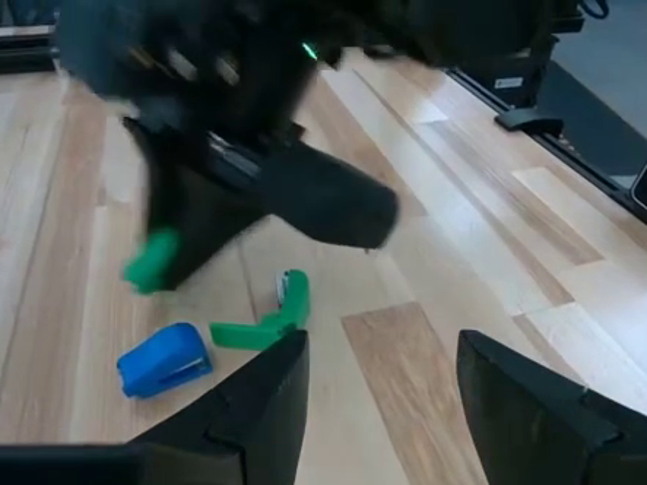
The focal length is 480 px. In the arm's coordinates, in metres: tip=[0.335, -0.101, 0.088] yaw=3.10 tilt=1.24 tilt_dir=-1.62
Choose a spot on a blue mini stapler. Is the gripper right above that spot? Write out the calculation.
Blue mini stapler: pixel (162, 360)
Spot straight below the gripper: below the picture
Error right in the picture ≈ -0.090 m
Error up in the picture ≈ 0.063 m
Picture right, in the arm's axes = (cos(yaw), sin(yaw)) = (cos(3.10), sin(3.10)) = (-0.999, 0.042)
Picture up, in the arm's axes = (-sin(yaw), cos(yaw)) = (-0.042, -0.999)
Move = error right × picture right + error up × picture up = -0.090 × (-0.999, 0.042) + 0.063 × (-0.042, -0.999) = (0.087, -0.067) m
New position = tip + move = (0.335, -0.101) + (0.087, -0.067) = (0.422, -0.168) m
Length of the move = √(0.087² + (-0.067)²) = 0.110 m
Lined up (within 0.02 m)? 0.110 ≥ 0.02, so no
